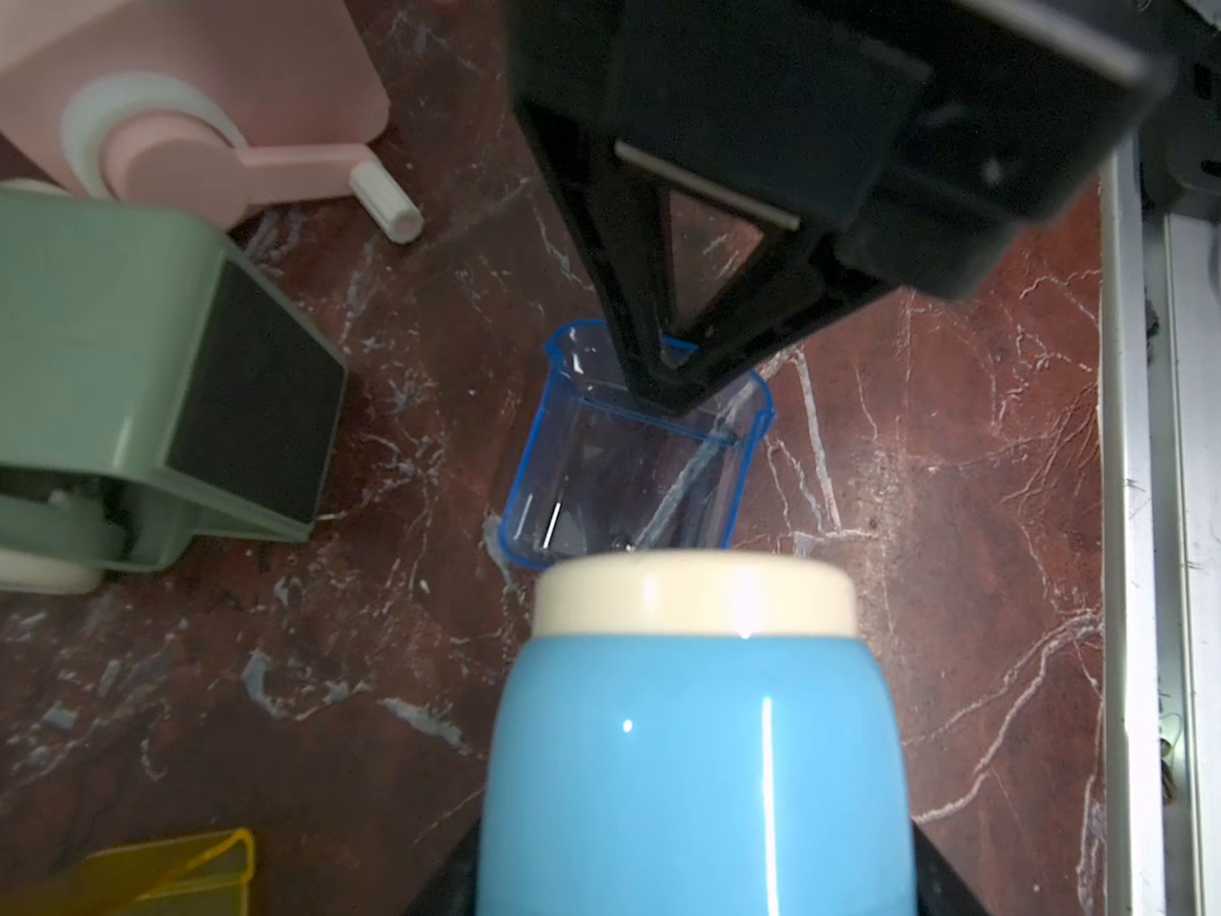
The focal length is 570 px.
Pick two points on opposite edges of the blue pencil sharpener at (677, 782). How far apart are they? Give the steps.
Real size ~ 5.0 cm
Edge pixels: (487, 782), (906, 782)
Apparent size = 906 - 487 = 419 px
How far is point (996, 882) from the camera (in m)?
0.143
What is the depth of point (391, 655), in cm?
14.3
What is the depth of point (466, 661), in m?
0.144
